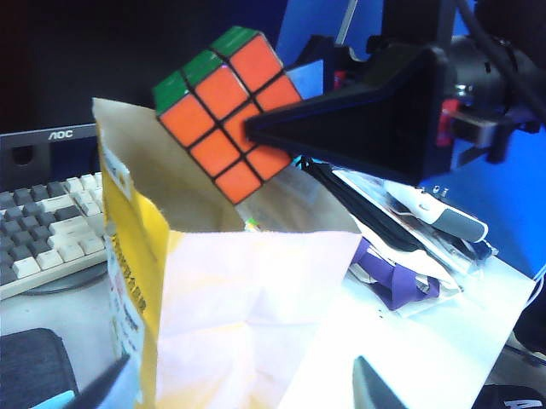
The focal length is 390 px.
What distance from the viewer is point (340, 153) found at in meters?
0.18

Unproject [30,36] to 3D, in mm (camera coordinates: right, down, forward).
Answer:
(-214, -145, 331)

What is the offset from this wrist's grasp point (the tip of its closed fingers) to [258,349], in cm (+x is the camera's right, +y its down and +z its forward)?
(-0.4, 5.0, 14.3)

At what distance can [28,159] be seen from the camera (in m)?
0.49

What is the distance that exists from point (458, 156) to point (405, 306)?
453mm

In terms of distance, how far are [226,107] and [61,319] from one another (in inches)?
14.72

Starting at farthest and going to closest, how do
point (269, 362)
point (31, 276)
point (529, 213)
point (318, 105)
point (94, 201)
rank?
point (529, 213), point (94, 201), point (31, 276), point (269, 362), point (318, 105)

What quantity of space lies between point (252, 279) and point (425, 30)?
0.524 ft

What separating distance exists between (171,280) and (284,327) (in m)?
0.08

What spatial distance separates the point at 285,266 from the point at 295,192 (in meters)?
0.06

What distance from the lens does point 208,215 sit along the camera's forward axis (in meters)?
0.32

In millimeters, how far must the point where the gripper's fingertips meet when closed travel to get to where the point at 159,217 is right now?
95

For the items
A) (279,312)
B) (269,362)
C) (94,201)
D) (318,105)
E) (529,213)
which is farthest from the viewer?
(529,213)

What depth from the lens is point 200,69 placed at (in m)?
0.17

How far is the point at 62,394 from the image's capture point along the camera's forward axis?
32.3cm

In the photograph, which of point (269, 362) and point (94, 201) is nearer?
point (269, 362)

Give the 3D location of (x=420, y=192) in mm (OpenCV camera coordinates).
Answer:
(244, -22, 676)

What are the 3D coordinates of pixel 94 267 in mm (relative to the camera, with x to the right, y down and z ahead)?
(-229, 76, 480)

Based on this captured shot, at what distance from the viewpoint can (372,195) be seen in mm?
737

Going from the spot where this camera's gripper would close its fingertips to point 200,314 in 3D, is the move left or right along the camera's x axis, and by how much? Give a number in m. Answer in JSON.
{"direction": "left", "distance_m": 0.032}

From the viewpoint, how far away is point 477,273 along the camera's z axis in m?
0.69

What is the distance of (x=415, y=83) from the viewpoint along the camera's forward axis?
0.17 meters

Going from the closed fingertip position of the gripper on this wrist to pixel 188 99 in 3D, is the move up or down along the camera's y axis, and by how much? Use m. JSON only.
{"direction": "up", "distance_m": 0.083}

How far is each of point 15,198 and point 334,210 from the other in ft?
1.46

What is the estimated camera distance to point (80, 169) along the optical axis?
0.58m

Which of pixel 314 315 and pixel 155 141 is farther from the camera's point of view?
pixel 155 141
